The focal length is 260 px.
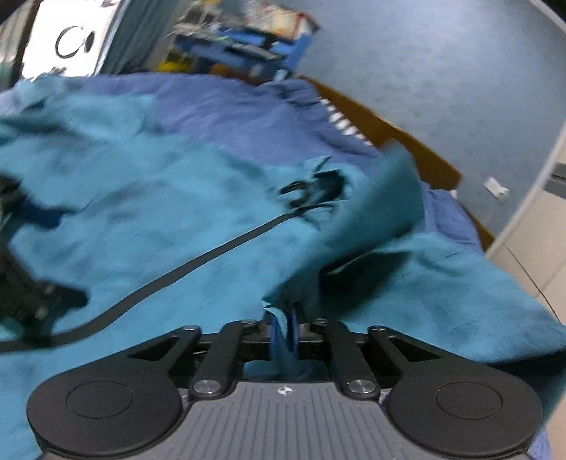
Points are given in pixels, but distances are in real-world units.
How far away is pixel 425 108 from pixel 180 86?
6.063 feet

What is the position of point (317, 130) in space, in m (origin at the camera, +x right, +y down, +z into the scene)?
(0.205, -0.730, 1.532)

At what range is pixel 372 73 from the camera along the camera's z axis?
1773 millimetres

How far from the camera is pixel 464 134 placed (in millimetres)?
1661

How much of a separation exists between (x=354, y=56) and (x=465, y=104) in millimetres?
1008

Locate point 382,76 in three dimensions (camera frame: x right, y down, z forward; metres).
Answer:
(0.807, -1.409, 1.757)

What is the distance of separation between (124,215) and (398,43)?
240.5cm

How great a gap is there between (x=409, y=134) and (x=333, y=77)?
804 millimetres

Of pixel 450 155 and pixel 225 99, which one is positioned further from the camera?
pixel 450 155

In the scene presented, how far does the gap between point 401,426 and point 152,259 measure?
23.0 centimetres

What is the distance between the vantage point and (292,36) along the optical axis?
5.607ft

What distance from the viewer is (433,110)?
5.562ft

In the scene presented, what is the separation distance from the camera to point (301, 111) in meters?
1.574

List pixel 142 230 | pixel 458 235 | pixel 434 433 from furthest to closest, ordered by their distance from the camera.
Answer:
pixel 458 235, pixel 142 230, pixel 434 433

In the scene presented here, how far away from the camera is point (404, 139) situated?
70.85 inches

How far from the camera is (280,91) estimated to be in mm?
1560

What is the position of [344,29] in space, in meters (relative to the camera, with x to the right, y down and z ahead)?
(0.523, -1.905, 1.702)

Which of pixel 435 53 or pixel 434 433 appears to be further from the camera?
pixel 435 53

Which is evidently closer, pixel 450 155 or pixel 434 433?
pixel 434 433

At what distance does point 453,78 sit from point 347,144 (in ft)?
3.977

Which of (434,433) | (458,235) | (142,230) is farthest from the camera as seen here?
(458,235)

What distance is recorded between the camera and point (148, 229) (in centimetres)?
24.3

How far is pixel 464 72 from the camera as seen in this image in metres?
1.439
